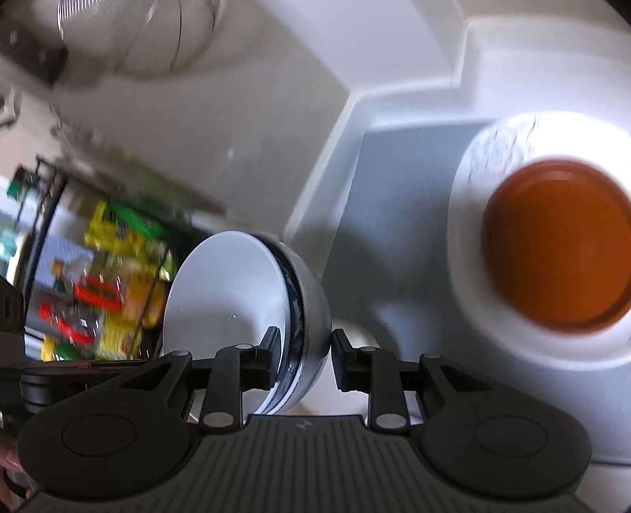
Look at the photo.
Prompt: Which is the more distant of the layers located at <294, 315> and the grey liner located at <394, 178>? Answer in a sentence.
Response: The farther one is the grey liner.

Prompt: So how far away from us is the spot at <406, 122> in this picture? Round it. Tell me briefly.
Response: Looks like 0.32 metres.

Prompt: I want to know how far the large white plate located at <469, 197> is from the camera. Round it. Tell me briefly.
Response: Estimated at 0.22 metres.

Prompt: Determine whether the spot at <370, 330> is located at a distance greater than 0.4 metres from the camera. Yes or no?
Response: No.

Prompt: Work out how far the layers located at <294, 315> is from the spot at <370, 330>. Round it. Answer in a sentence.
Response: It comes to 0.17 metres.

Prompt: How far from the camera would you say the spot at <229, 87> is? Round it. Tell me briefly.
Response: Approximately 0.24 metres.

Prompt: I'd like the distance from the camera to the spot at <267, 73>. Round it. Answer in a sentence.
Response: The depth is 0.26 metres.

